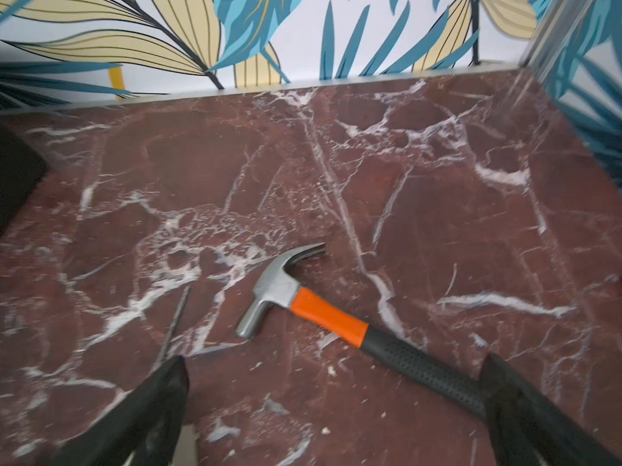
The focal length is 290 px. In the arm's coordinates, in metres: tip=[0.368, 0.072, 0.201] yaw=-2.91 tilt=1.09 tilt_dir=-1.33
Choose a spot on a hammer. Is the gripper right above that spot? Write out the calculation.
Hammer: at (280, 290)
Where the gripper would land: (336, 405)
Error right in the image ≈ -0.054 m
Error up in the image ≈ 0.084 m
Image right, in the arm's axes = (cos(yaw), sin(yaw)) = (cos(-2.91), sin(-2.91)) = (-0.973, -0.230)
Image up, in the arm's axes = (-sin(yaw), cos(yaw)) = (0.230, -0.973)
Move = error right * image right + error up * image up = -0.054 * (-0.973, -0.230) + 0.084 * (0.230, -0.973) = (0.072, -0.069) m
Goal = tip + move = (0.368, 0.072) + (0.072, -0.069) = (0.440, 0.003) m
Length of the move = sqrt(0.072^2 + (-0.069)^2) = 0.100 m
Lined up (within 0.02 m)? 0.100 >= 0.02, so no
